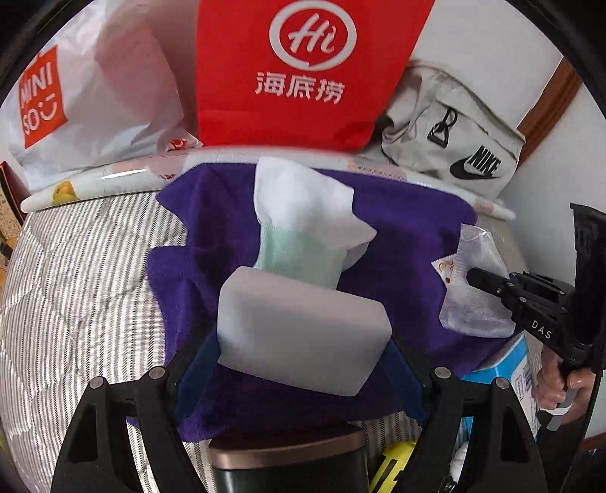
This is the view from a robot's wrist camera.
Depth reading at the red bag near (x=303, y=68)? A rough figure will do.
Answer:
The range from the camera to the red bag near (x=303, y=68) is 7 inches.
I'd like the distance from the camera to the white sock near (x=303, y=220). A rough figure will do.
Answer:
The camera sees the white sock near (x=303, y=220) at a depth of 7 inches.
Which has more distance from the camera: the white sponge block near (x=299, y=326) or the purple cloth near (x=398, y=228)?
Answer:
In this photo, of the purple cloth near (x=398, y=228) and the white sponge block near (x=299, y=326), the more distant one is the purple cloth.
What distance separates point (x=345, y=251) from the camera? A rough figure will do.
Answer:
Point (x=345, y=251) has a depth from the camera of 7 inches.
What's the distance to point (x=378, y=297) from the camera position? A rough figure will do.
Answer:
The estimated depth of point (x=378, y=297) from the camera is 8 inches.
